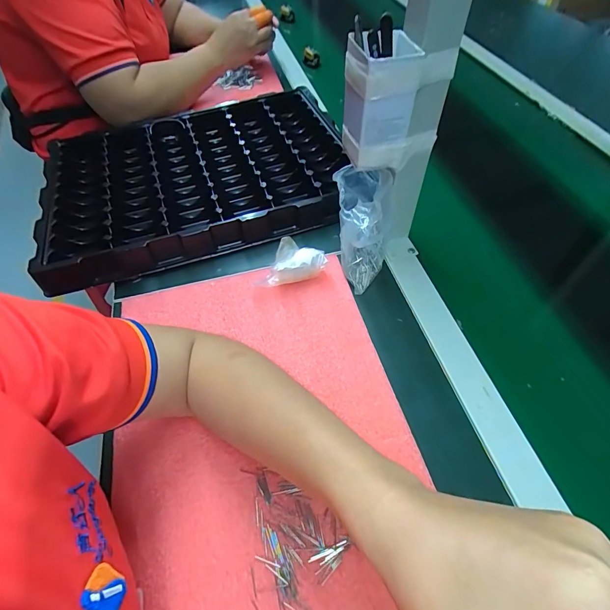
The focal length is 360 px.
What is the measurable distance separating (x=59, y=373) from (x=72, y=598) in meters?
0.111

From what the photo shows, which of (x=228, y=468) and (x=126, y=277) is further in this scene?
(x=126, y=277)

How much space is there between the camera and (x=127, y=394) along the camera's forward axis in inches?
9.29

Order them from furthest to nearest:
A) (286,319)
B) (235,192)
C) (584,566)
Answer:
(235,192)
(286,319)
(584,566)

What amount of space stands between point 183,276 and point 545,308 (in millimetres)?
769

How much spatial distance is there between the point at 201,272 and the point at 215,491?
0.867 ft

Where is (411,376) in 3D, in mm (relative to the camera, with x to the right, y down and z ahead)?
(116, 77, 388)

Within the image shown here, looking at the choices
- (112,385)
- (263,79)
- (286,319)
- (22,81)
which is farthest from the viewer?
(263,79)

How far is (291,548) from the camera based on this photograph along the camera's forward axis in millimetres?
287

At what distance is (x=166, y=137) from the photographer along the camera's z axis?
62.4 cm

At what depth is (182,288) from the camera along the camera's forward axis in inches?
17.82

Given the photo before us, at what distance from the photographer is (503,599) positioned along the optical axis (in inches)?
4.93

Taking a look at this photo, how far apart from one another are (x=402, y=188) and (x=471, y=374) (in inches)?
8.78

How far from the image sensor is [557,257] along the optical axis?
743mm

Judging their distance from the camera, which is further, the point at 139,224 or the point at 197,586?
the point at 139,224

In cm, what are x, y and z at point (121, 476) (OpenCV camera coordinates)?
(-16.6, 15.4, 32.3)

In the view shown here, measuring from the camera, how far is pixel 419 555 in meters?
0.149

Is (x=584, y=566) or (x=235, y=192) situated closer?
(x=584, y=566)

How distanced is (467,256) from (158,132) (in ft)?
2.203

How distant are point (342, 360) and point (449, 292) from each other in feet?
1.878

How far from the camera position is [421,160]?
15.61 inches

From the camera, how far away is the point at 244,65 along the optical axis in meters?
0.777

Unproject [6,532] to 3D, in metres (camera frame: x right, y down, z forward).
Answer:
(-0.137, 0.104, 0.164)
